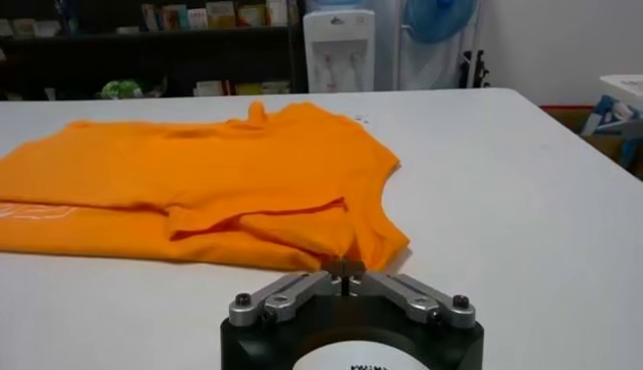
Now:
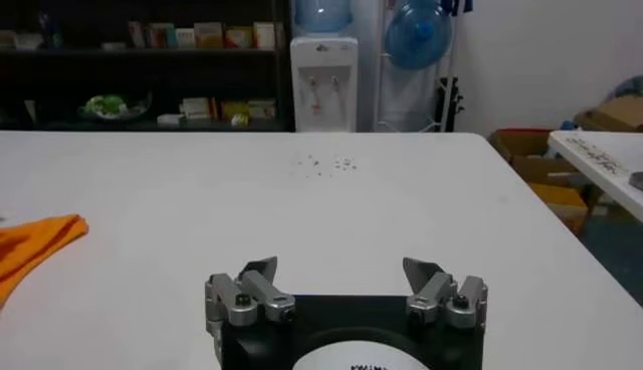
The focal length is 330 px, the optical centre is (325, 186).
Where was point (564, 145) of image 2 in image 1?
[618, 86]
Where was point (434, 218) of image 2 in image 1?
[460, 167]
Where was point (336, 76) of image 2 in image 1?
[352, 52]
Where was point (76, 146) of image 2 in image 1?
[75, 112]
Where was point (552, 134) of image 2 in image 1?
[602, 78]
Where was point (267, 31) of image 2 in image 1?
[280, 6]
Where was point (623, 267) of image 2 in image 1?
out of view
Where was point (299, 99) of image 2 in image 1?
[314, 76]
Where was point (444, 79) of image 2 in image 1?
[468, 53]
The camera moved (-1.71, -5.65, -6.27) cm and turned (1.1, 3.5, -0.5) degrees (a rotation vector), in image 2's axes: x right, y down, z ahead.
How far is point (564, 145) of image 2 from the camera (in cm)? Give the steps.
Same point in image 1: (618, 86)
Lens distortion: small
Without the rotation = (618, 86) rotated by (-1.1, -3.5, 0.5) degrees = (583, 100)
Disparity in y = 100 - 145 = -45 px
Pixels from centre = 100 - 186 = -86 px
Depth = (focal length * move down - pixels from centre * move ahead) / disparity = (330 * (-5.65) - (-86) * (-6.27)) / (-45) = (-1864.5 - 539.22) / (-45) = -2403.72 / (-45) = 53.4 cm
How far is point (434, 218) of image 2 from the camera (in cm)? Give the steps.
Same point in image 1: (460, 167)
Lens distortion: small
Without the rotation = (460, 167) rotated by (-1.1, -3.5, 0.5) degrees = (437, 175)
Disparity in y = 175 - 218 = -43 px
Pixels from centre = 175 - 186 = -11 px
Depth = (focal length * move down - pixels from centre * move ahead) / disparity = (330 * (-5.65) - (-11) * (-6.27)) / (-43) = (-1864.5 - 68.97) / (-43) = -1933.47 / (-43) = 45.0 cm
